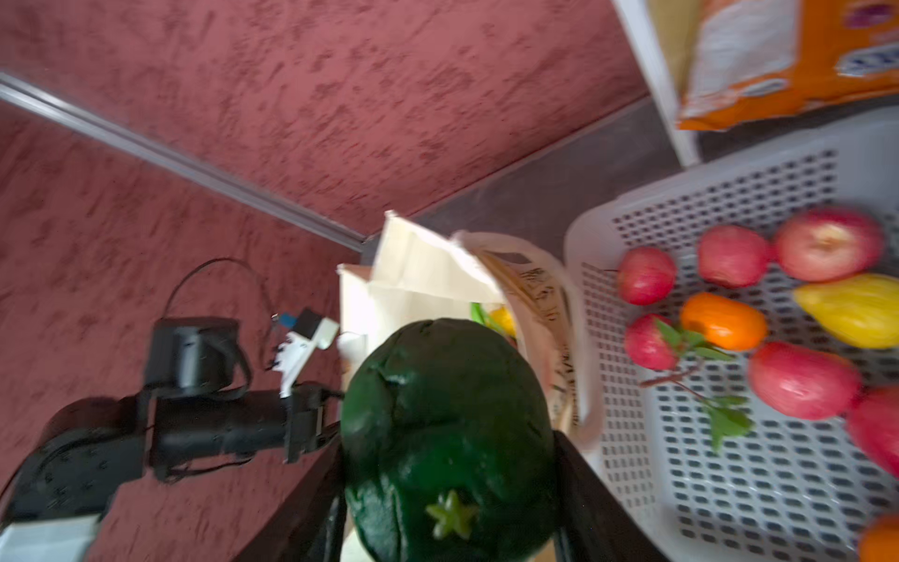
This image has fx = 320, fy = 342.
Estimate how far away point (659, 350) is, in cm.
31.6
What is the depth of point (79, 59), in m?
0.48
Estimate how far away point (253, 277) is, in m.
0.75
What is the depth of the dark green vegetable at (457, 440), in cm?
8.0
